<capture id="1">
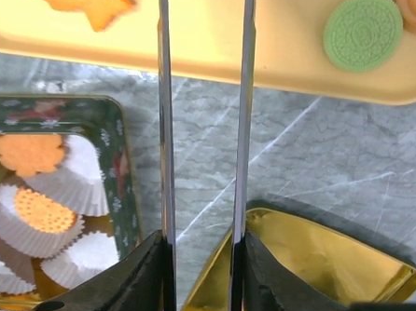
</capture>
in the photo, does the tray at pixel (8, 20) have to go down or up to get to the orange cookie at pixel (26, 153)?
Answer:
Down
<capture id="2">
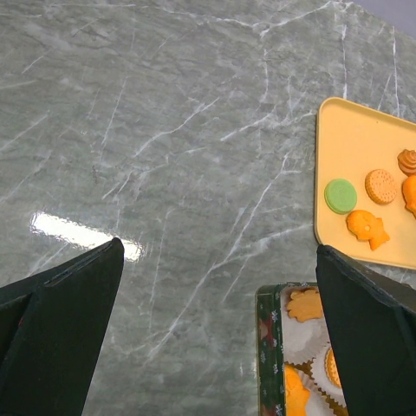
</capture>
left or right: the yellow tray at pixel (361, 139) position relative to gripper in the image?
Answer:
Right
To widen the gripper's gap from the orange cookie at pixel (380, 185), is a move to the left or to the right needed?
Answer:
Left
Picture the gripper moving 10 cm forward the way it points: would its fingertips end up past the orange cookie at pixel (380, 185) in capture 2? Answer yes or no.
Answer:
No
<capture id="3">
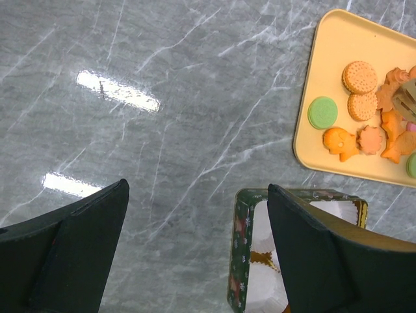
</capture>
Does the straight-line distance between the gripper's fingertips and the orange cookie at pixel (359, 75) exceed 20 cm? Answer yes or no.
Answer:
Yes
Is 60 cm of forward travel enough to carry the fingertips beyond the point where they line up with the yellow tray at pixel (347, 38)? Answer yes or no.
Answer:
Yes
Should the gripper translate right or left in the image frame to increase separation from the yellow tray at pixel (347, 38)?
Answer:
Left
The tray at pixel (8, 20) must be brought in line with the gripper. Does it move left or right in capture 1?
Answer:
Right
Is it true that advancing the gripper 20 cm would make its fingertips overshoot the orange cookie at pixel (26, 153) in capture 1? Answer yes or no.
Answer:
Yes
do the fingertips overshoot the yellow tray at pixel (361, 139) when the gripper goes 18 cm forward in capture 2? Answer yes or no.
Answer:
No
